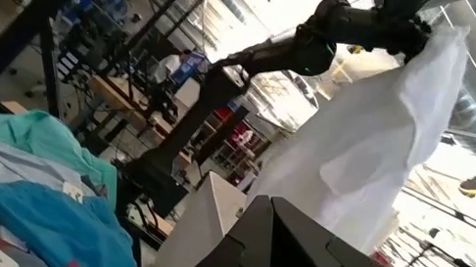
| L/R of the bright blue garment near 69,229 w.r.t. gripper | left |
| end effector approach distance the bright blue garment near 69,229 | 10 in |
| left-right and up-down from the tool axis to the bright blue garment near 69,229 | 9 in to the left; 7 in down |
